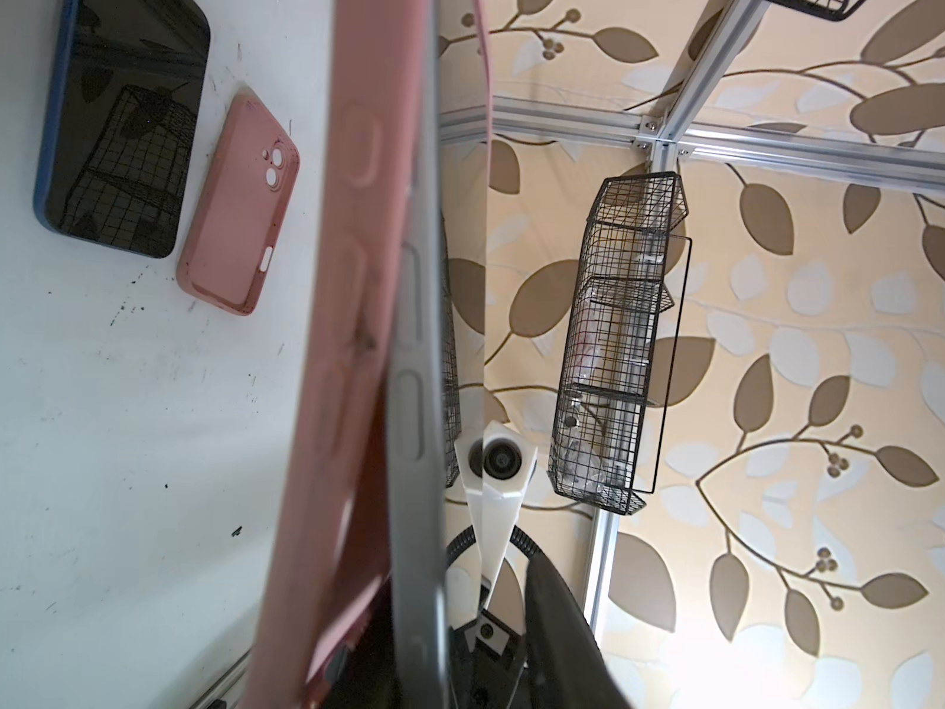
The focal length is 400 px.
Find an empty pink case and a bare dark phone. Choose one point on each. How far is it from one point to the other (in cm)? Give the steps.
Empty pink case: at (240, 208), depth: about 31.2 cm
Bare dark phone: at (121, 122), depth: about 21.3 cm
Offset in the image plane: about 1.1 cm
Depth offset = 31.2 - 21.3 = 9.9 cm
Distance = sqrt(offset in the image plane^2 + depth offset^2) = sqrt(1.1^2 + 9.9^2) = 10.0 cm
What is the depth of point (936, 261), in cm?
58.2
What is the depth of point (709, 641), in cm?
55.9
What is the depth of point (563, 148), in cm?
64.4
